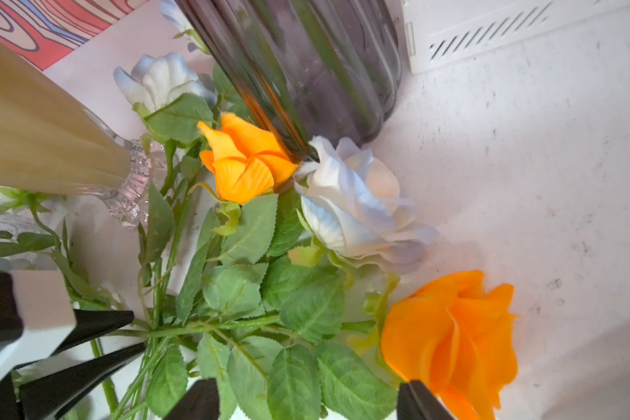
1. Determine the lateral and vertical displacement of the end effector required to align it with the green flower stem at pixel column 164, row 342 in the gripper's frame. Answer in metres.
0.117 m to the left / 0.080 m down
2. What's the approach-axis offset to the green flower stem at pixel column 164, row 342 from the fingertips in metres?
0.099 m
